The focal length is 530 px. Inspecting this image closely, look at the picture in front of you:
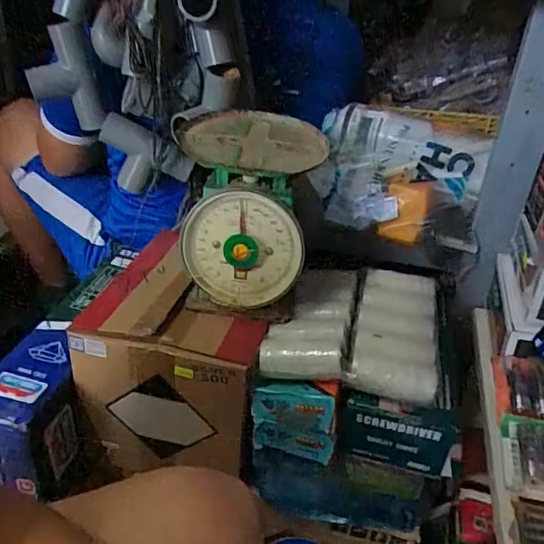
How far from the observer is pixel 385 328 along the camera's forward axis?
63.0 centimetres

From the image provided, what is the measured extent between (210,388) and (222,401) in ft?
0.070

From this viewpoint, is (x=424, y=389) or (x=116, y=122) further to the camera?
(x=116, y=122)

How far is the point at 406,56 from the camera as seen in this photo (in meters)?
1.053

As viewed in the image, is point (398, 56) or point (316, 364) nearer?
point (316, 364)

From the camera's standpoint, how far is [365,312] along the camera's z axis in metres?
0.651

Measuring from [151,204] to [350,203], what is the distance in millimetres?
312

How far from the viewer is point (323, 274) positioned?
2.406 feet

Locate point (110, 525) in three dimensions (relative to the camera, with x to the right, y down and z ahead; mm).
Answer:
(-109, 172, 361)

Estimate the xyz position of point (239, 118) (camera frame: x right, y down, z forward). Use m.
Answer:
(-0.040, -0.186, 0.642)

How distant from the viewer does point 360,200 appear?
0.752 meters

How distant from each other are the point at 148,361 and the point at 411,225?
0.402 m

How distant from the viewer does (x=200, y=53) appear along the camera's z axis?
641 millimetres

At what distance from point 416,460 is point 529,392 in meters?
0.140

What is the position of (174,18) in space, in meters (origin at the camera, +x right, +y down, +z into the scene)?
(-0.112, -0.290, 0.609)

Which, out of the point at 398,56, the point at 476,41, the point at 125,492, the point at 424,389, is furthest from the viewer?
the point at 398,56

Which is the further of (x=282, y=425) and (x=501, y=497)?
(x=282, y=425)

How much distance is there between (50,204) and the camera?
1000mm

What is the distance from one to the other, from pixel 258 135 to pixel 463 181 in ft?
1.049

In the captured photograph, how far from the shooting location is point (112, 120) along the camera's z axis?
0.692m

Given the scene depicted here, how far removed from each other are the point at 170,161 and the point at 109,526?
0.473 metres

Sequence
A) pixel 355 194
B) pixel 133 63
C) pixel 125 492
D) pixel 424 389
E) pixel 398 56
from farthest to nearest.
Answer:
1. pixel 398 56
2. pixel 355 194
3. pixel 133 63
4. pixel 424 389
5. pixel 125 492

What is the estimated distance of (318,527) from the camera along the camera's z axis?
666 mm
